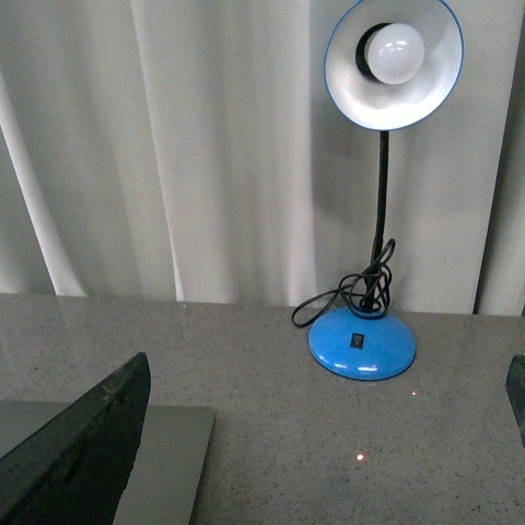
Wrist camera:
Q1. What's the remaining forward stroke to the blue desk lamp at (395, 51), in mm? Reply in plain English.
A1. The gripper's remaining advance to be level with the blue desk lamp at (395, 51) is 319 mm.

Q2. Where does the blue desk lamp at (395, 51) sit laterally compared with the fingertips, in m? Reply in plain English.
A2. The lateral move that lines the hand up with the blue desk lamp at (395, 51) is 0.081 m to the right.

